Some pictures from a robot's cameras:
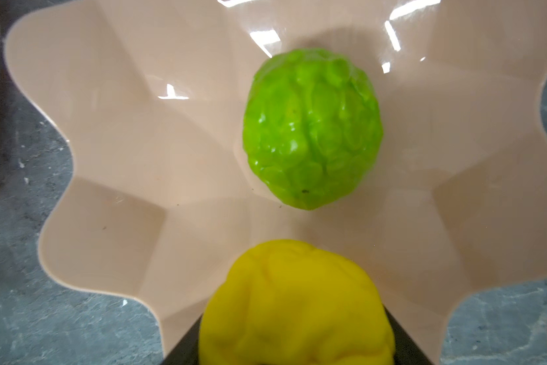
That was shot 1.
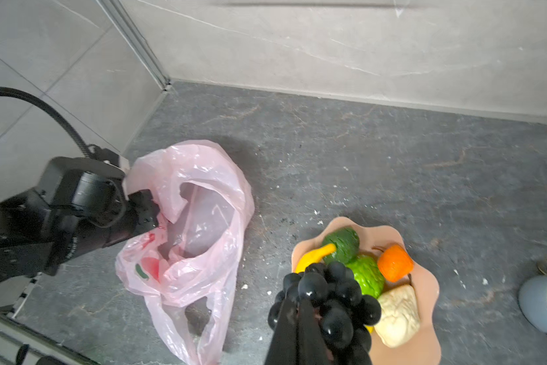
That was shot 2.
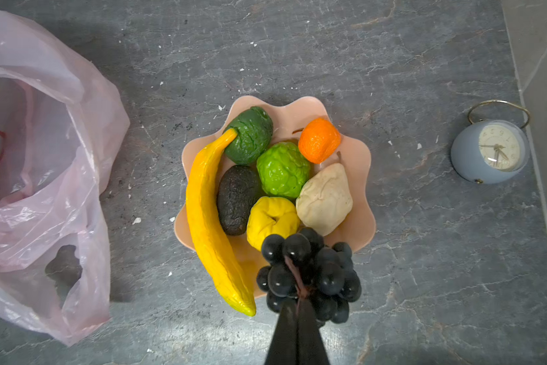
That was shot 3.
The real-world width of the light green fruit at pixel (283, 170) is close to 6.7 centimeters.
